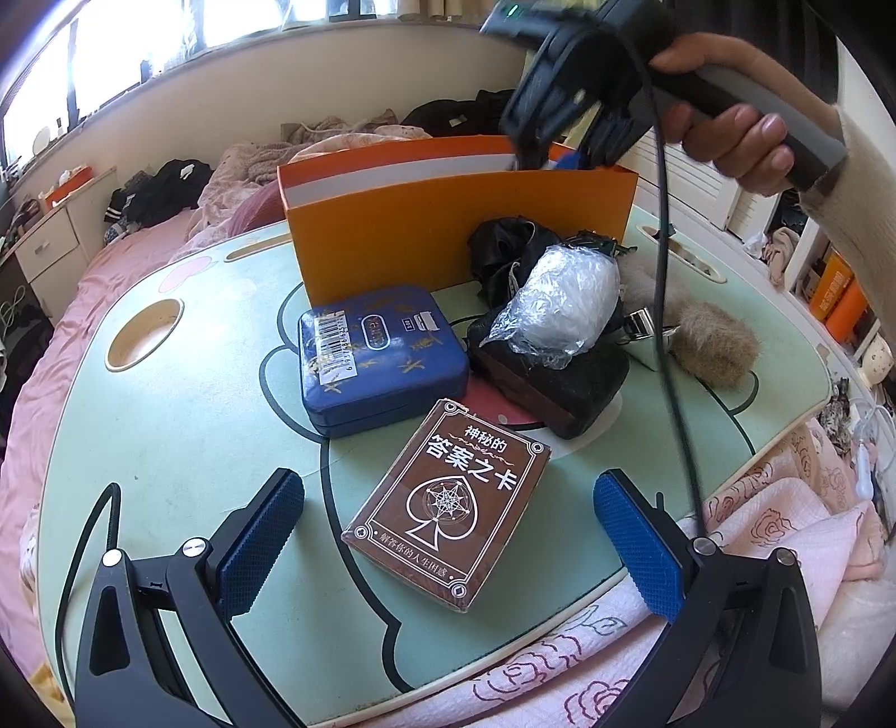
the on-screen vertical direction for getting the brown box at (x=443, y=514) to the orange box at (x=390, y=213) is up
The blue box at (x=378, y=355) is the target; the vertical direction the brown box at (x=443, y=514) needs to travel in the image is up.
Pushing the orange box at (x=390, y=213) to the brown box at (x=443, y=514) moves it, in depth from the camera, closer
